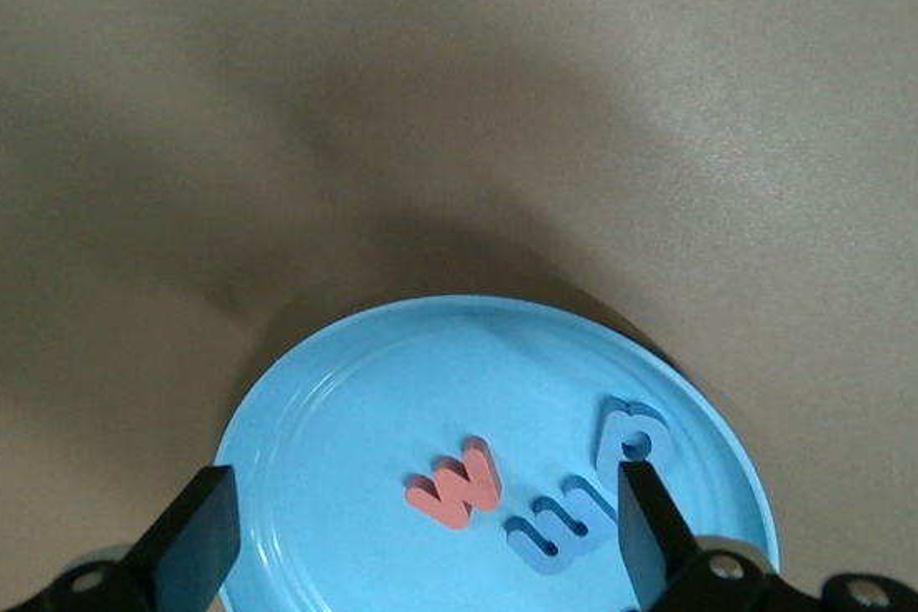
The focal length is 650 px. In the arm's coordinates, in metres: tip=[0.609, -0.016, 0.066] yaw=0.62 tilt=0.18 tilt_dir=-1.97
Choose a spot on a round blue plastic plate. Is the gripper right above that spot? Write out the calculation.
Round blue plastic plate: pixel (385, 392)
Where the gripper would land: (467, 369)
Gap right in the image ~ -0.030 m
Gap up in the image ~ -0.011 m
Image right, in the arm's axes = (cos(yaw), sin(yaw)) = (cos(0.62), sin(0.62)) = (0.814, 0.581)
Image up, in the arm's axes = (-sin(yaw), cos(yaw)) = (-0.581, 0.814)
Move = gap right * image right + gap up * image up = -0.030 * (0.814, 0.581) + (-0.011) * (-0.581, 0.814) = (-0.018, -0.026) m
Target = tip + move = (0.609, -0.016) + (-0.018, -0.026) = (0.591, -0.042) m
Length of the move = sqrt((-0.018)**2 + (-0.026)**2) = 0.032 m
Lined up (within 0.02 m)? 0.032 >= 0.02, so no
